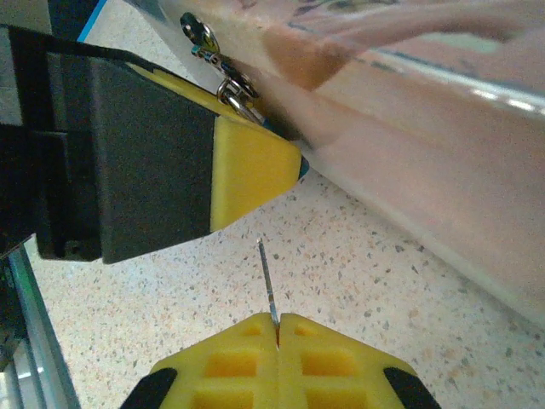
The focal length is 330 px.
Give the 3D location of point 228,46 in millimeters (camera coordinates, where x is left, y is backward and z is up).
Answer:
(13, -99, 48)

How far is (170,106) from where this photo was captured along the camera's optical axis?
0.088 m

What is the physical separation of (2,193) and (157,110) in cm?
4.5

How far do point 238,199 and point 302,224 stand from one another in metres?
0.097

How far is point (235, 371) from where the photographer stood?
0.242 ft

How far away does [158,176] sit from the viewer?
0.095m

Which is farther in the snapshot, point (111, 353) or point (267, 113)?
point (111, 353)

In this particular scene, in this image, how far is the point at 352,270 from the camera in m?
0.169

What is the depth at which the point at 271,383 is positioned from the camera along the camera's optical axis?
0.059m

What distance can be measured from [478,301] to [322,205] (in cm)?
8.8

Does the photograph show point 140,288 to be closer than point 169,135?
No

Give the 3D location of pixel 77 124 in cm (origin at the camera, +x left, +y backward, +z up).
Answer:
(5.5, -9.2, 2.3)

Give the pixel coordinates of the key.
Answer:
[268,282]

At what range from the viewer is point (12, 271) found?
1.355 feet

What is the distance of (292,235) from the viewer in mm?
197

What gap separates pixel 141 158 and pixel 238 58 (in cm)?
4.2

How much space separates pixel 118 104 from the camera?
0.284 feet

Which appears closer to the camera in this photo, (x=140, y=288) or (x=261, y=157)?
(x=261, y=157)
